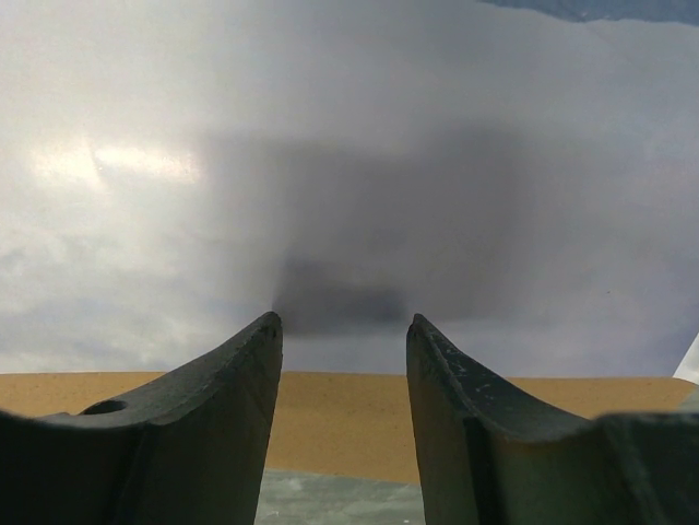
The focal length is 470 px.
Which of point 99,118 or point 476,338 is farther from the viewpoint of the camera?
point 476,338

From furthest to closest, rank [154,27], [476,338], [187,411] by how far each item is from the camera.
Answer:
1. [476,338]
2. [154,27]
3. [187,411]

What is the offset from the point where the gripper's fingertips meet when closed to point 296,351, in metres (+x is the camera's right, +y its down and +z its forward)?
(-0.016, 0.011, 0.009)

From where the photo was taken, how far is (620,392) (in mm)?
180

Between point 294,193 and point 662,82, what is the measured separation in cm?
10.2

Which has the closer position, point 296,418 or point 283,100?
point 283,100

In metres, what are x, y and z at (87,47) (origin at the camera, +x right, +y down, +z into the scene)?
(-0.060, -0.049, 0.108)

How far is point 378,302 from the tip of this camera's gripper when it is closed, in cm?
1.3

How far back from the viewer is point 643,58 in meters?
0.117

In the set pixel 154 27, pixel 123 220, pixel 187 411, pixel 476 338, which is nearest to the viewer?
pixel 187 411

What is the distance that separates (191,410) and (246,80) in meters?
0.078

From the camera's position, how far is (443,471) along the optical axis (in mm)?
82

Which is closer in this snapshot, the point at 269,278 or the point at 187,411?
the point at 187,411

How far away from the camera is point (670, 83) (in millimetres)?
121

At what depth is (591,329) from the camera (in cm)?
16.2

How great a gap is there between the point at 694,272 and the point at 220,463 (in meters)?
0.157

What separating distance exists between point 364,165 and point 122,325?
90 millimetres

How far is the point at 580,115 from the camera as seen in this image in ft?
0.405

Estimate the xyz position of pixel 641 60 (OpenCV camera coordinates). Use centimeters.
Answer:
(7.5, -5.1, 11.7)

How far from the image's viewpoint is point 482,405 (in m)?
0.077

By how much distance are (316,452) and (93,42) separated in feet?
0.510

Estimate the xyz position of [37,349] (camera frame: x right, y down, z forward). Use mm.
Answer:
(-99, 28, 151)

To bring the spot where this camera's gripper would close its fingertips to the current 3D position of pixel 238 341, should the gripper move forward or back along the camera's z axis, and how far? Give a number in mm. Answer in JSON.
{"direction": "back", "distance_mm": 35}

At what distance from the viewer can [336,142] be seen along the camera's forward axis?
4.85 inches

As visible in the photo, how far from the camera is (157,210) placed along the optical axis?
0.130 metres

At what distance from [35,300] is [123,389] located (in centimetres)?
4.2

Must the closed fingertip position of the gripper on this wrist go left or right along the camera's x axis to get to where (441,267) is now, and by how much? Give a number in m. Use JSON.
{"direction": "right", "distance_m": 0.030}
